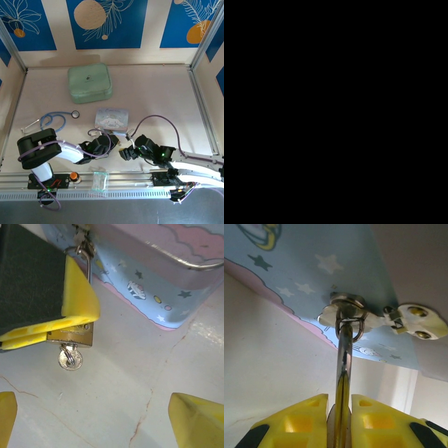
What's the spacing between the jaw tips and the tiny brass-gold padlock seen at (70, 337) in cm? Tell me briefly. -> The tiny brass-gold padlock seen at (70, 337) is 4.1 cm away.
